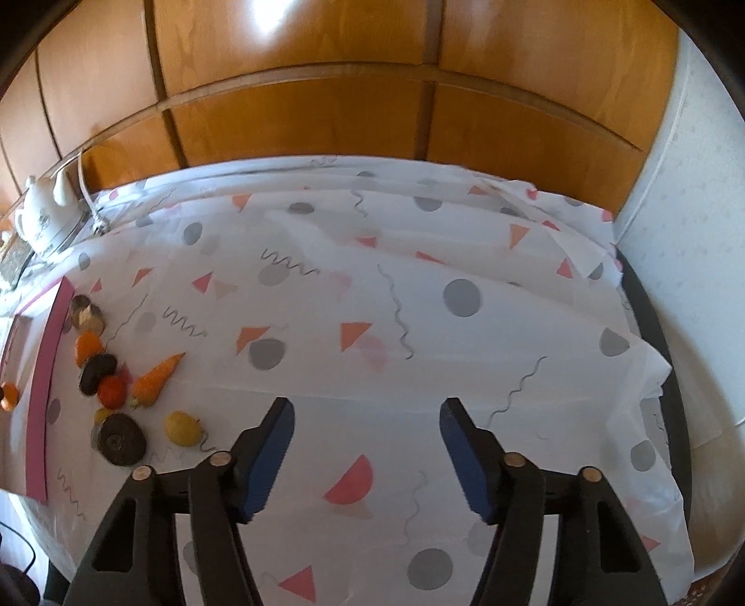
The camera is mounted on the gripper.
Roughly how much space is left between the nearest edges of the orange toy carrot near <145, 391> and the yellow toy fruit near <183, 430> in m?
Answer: 0.033
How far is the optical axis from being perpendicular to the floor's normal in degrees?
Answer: 52
